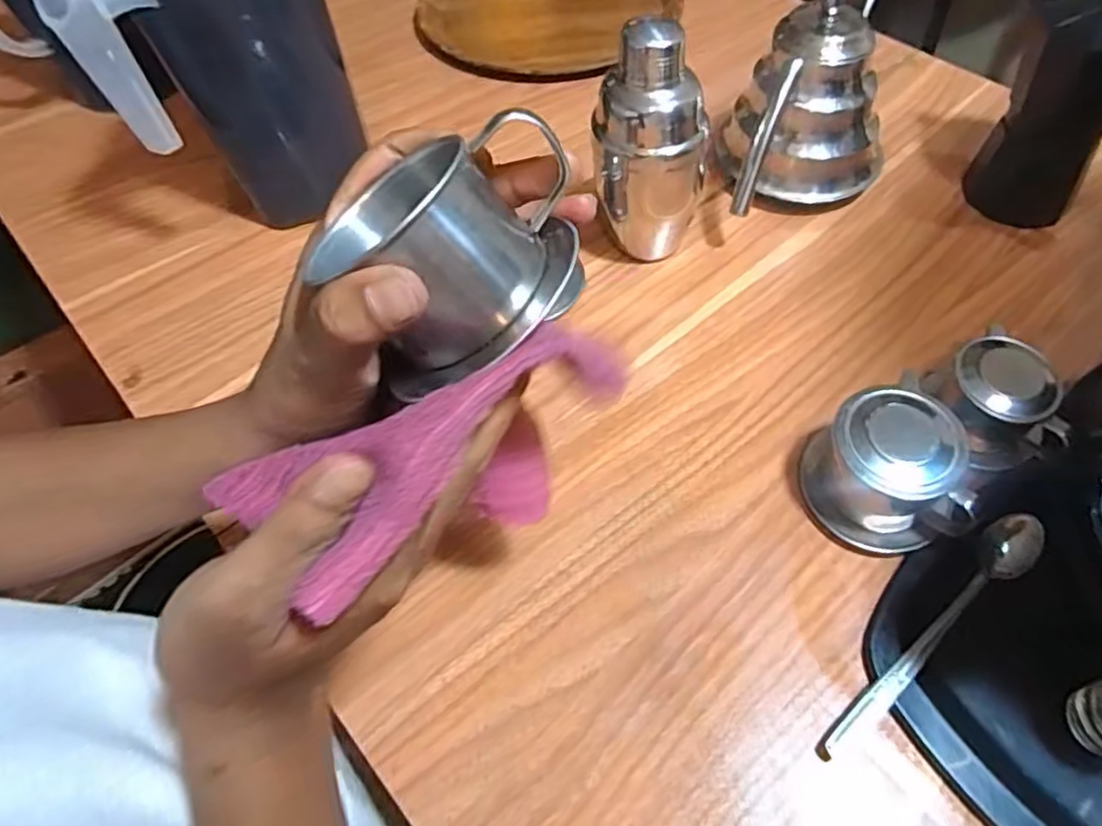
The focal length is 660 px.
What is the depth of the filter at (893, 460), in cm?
39.6
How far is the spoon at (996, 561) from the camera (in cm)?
36.1
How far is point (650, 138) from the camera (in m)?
0.443
